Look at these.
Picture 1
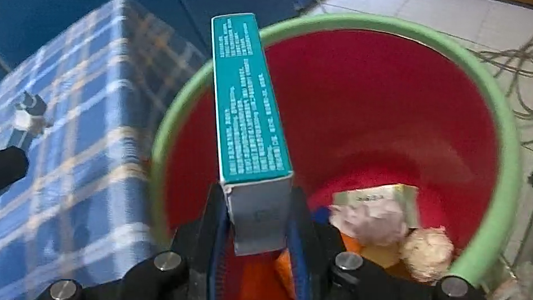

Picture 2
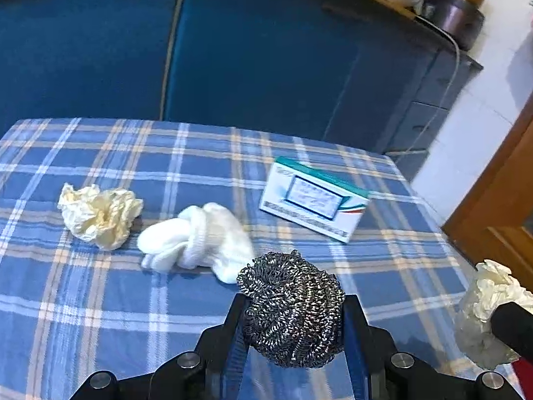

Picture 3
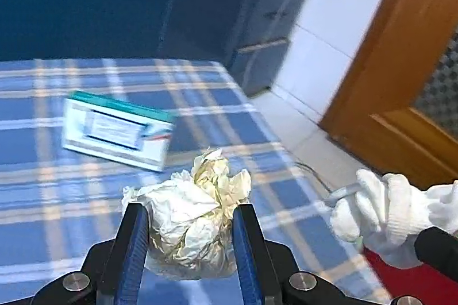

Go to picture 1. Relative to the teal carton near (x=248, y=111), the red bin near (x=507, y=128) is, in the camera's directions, 13.1 centimetres to the right, 1.0 centimetres down and 3.3 centimetres forward.
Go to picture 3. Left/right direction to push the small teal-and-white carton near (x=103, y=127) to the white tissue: right.
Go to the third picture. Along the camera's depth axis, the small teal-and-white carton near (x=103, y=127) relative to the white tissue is farther.
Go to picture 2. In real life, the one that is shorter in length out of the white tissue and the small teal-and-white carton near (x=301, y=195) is the white tissue.
